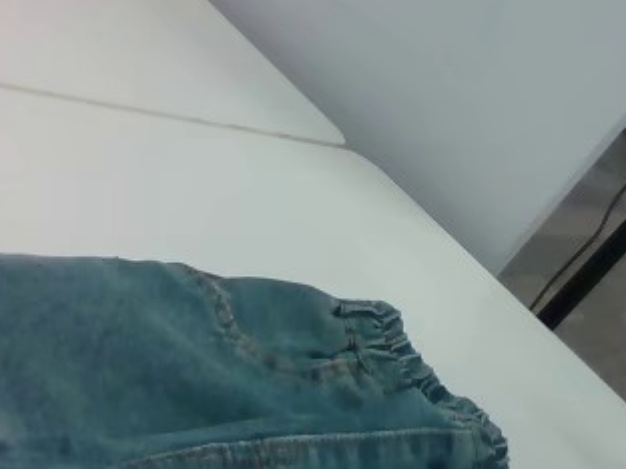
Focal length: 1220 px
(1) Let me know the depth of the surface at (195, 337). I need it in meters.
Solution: 0.480 meters.
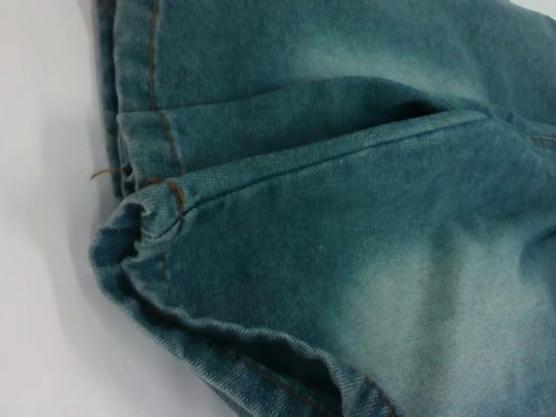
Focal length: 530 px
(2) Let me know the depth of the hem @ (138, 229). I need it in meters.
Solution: 0.181 meters.
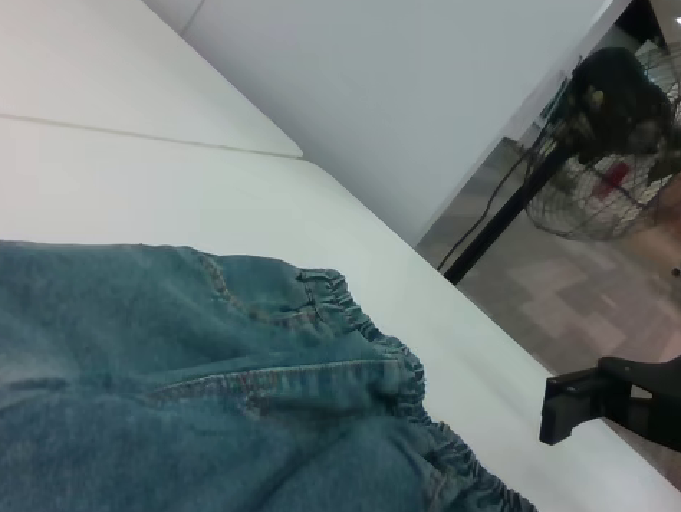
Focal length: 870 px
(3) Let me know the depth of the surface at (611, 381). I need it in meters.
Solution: 0.473 meters.
